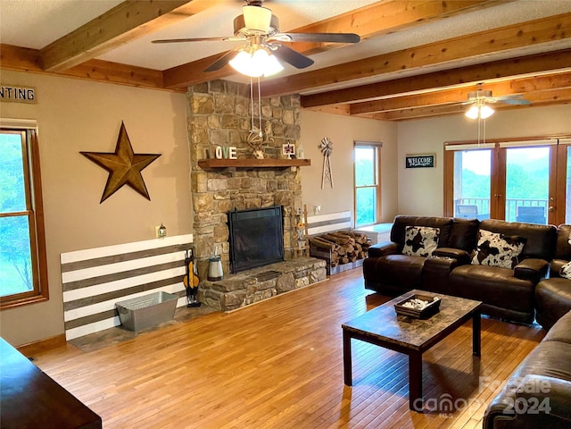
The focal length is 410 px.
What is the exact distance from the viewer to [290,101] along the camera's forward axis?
599 cm

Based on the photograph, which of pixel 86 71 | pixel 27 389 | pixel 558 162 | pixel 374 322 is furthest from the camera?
pixel 558 162

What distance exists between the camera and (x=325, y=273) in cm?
605

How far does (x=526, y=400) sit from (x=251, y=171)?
4306mm

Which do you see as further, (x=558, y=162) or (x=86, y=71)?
(x=558, y=162)

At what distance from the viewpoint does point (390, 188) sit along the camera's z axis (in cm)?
838

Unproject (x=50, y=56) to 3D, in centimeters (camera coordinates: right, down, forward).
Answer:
(-202, -135, 354)

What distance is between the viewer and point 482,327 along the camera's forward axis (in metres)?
4.13

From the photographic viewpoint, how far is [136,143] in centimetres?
443

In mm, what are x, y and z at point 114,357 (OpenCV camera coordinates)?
(-1505, 1262, 3631)

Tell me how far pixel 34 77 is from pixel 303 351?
3.45m

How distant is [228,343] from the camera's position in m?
3.87

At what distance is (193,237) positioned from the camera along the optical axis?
4.98 meters

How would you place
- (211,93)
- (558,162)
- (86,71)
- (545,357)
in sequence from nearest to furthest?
(545,357)
(86,71)
(211,93)
(558,162)

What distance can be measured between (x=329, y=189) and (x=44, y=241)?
436 centimetres

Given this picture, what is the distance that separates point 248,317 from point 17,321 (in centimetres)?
217

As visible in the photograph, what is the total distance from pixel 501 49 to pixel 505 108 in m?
4.17

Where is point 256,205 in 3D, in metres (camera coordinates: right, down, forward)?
(-0.39, -0.13, 5.55)

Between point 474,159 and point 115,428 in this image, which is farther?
point 474,159

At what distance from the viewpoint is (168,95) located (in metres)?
4.69

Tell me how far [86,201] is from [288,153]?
9.12ft

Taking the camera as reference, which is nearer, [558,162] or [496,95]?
[496,95]

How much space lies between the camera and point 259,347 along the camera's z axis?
12.4 ft
